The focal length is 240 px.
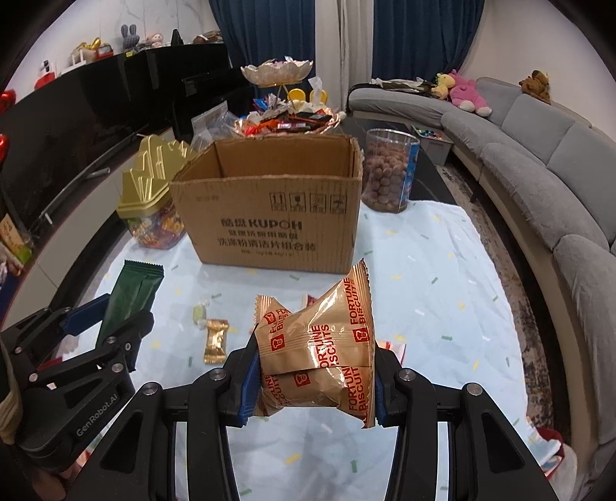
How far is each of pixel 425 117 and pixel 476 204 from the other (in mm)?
837

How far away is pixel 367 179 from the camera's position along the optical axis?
416mm

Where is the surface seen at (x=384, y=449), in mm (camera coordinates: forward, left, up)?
(179, -73, -187)

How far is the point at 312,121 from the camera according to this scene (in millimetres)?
475

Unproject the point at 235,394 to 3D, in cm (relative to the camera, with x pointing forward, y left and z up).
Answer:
(6.7, 2.5, -4.2)

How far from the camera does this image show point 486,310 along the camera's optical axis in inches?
10.77

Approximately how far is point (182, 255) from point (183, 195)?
15.3cm

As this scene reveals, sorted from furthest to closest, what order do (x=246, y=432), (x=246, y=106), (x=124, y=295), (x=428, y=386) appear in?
1. (x=246, y=106)
2. (x=246, y=432)
3. (x=124, y=295)
4. (x=428, y=386)

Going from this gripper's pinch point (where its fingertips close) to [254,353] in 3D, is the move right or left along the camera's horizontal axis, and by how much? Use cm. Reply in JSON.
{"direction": "left", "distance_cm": 2.4}

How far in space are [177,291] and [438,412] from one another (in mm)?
360

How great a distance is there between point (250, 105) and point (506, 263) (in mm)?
2661

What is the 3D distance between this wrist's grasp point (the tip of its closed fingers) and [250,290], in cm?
21.0

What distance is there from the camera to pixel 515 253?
872 millimetres

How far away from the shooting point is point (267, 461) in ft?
0.57

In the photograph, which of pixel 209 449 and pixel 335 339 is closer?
pixel 209 449

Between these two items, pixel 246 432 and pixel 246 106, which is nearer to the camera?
pixel 246 432

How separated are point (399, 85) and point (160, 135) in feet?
6.19

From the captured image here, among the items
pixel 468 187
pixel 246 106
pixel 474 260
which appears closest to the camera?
pixel 474 260

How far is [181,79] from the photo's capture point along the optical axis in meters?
1.05

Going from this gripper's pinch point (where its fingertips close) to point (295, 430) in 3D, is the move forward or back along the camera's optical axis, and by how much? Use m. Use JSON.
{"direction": "forward", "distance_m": 0.070}

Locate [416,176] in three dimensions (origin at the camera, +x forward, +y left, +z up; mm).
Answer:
(539, -269, 228)

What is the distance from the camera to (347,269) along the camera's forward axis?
322 millimetres

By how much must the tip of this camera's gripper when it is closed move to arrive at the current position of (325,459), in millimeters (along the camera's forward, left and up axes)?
(47, -12, -156)

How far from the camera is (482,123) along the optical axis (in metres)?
1.18

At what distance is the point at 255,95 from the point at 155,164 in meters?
2.43

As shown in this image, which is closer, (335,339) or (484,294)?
(335,339)

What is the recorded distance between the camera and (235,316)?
0.962 feet
